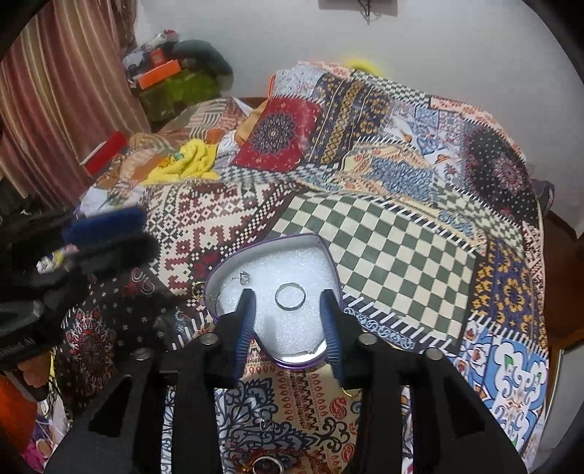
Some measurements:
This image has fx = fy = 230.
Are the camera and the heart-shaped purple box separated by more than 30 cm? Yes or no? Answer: no
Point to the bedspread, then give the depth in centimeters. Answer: (383, 225), 20.3 cm
